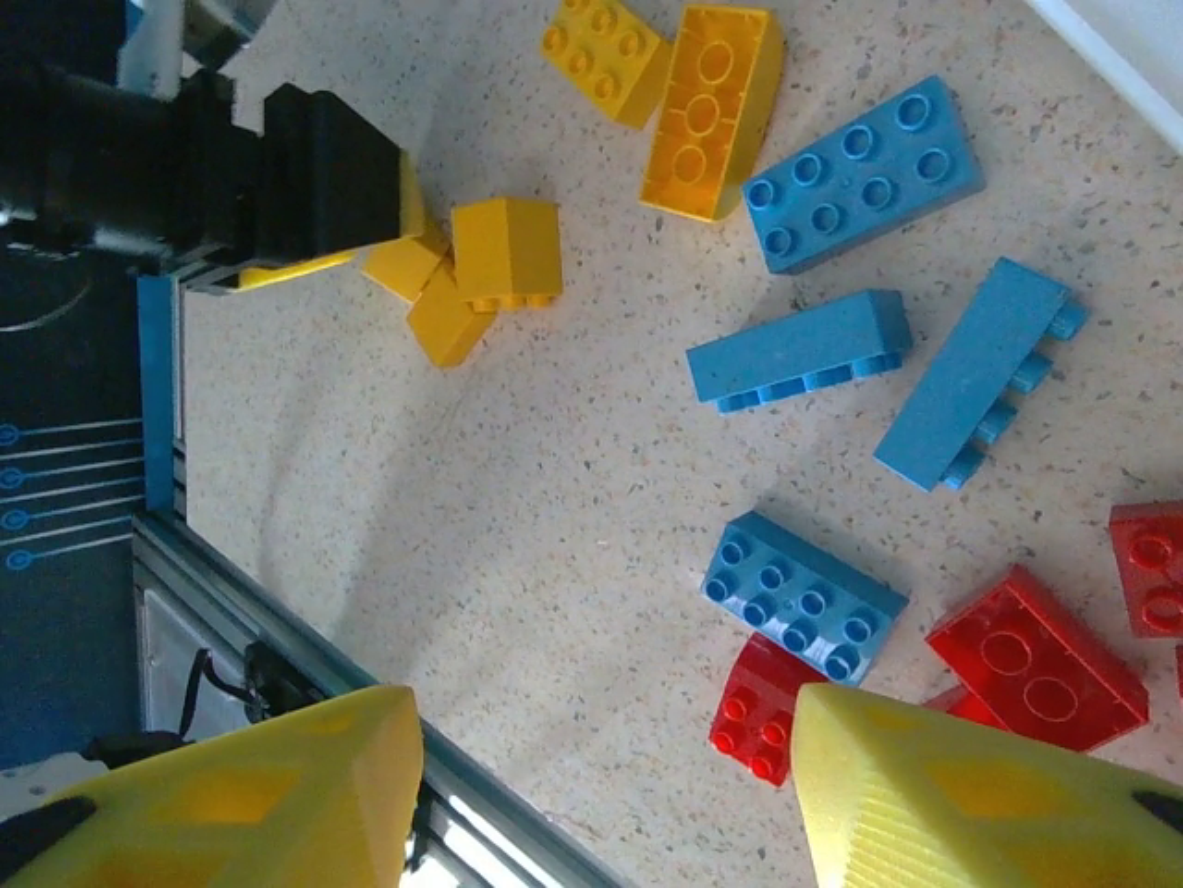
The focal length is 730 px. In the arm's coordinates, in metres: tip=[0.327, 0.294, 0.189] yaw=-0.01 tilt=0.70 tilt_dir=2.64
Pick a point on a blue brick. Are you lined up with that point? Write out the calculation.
Blue brick: pixel (901, 161)
Going straight down, the gripper lands at: (932, 489)
Gap right in the picture ≈ -0.009 m
Gap up in the picture ≈ 0.099 m
Picture right, in the arm's axes = (cos(yaw), sin(yaw)) = (cos(-0.01), sin(-0.01)) = (1.000, -0.010)
Picture up, in the arm's axes = (-sin(yaw), cos(yaw)) = (0.010, 1.000)
Move = gap right × picture right + gap up × picture up = -0.009 × (1.000, -0.010) + 0.099 × (0.010, 1.000) = (-0.008, 0.099) m
Goal = tip + move = (0.327, 0.294) + (-0.008, 0.099) = (0.319, 0.393) m
Distance to move = √((-0.008)² + 0.099²) = 0.099 m
Lined up (within 0.02 m)? 0.099 ≥ 0.02, so no
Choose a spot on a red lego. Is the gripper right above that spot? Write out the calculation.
Red lego: pixel (1054, 685)
Going straight down, the gripper lands at: (932, 489)
Gap right in the picture ≈ 0.038 m
Gap up in the picture ≈ -0.048 m
Picture right, in the arm's axes = (cos(yaw), sin(yaw)) = (cos(-0.01), sin(-0.01)) = (1.000, -0.010)
Picture up, in the arm's axes = (-sin(yaw), cos(yaw)) = (0.010, 1.000)
Move = gap right × picture right + gap up × picture up = 0.038 × (1.000, -0.010) + (-0.048) × (0.010, 1.000) = (0.038, -0.048) m
Goal = tip + move = (0.327, 0.294) + (0.038, -0.048) = (0.365, 0.246) m
Distance to move = √(0.038² + (-0.048)²) = 0.061 m
Lined up (within 0.02 m)? 0.061 ≥ 0.02, so no
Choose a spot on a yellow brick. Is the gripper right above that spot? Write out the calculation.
Yellow brick: pixel (729, 50)
Going straight down, the gripper lands at: (932, 489)
Gap right in the picture ≈ -0.062 m
Gap up in the picture ≈ 0.140 m
Picture right, in the arm's axes = (cos(yaw), sin(yaw)) = (cos(-0.01), sin(-0.01)) = (1.000, -0.010)
Picture up, in the arm's axes = (-sin(yaw), cos(yaw)) = (0.010, 1.000)
Move = gap right × picture right + gap up × picture up = -0.062 × (1.000, -0.010) + 0.140 × (0.010, 1.000) = (-0.061, 0.141) m
Goal = tip + move = (0.327, 0.294) + (-0.061, 0.141) = (0.266, 0.435) m
Distance to move = √((-0.061)² + 0.141²) = 0.154 m
Lined up (within 0.02 m)? 0.154 ≥ 0.02, so no
